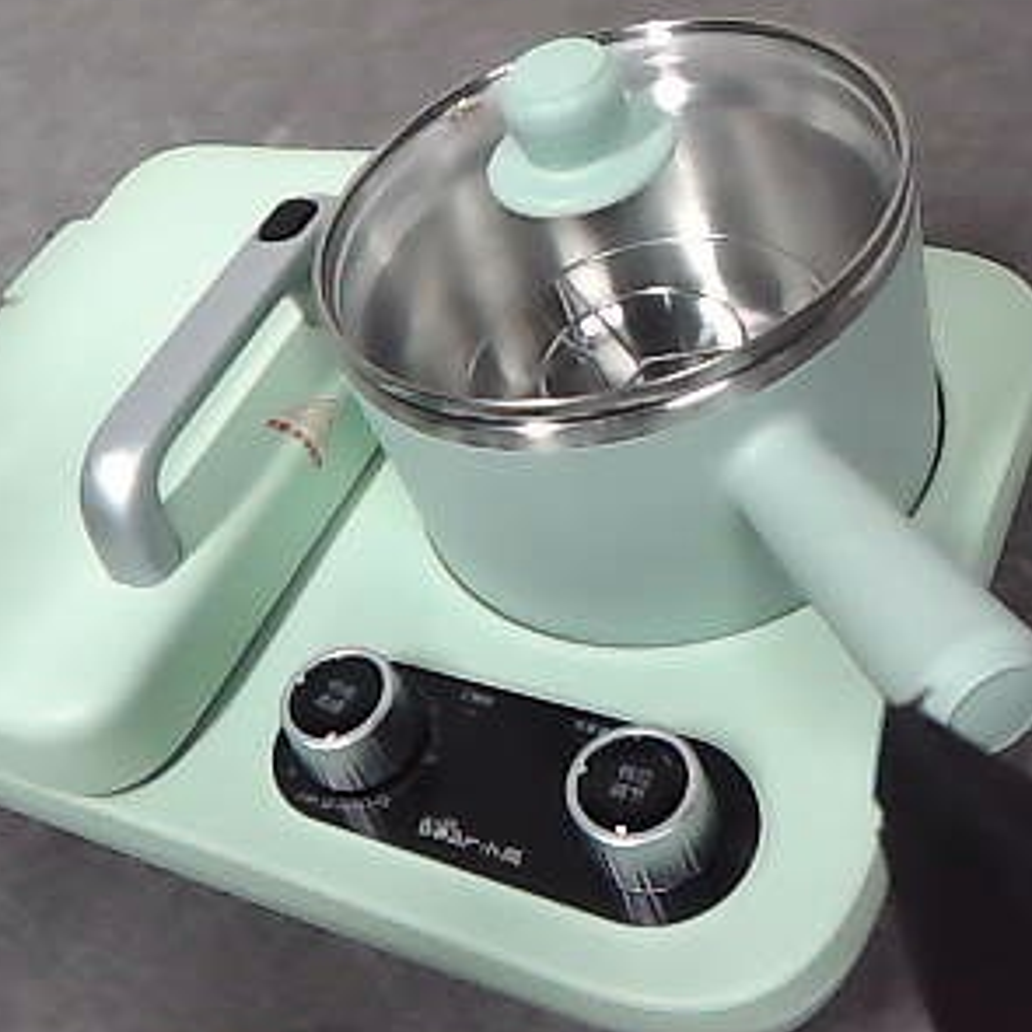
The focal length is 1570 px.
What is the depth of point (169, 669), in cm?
43.6
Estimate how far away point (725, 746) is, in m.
0.39
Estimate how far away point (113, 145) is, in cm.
81.8
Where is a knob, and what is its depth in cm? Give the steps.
Location: (351, 722)
Endpoints: (309, 664), (393, 776)
Span in the image = √((393 - 309)² + (776 - 664)²) = 140 px
Physical span ≈ 3.7 cm
Distance = focal length × physical span / span in the image = 1570 × 3.7 / 140 = 41.5 cm
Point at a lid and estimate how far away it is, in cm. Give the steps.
Location: (624, 225)
Endpoints: (338, 332), (905, 119)
Span in the image = √((905 - 338)² + (332 - 119)²) = 606 px
Physical span ≈ 14.9 cm
Distance = focal length × physical span / span in the image = 1570 × 14.9 / 606 = 38.6 cm
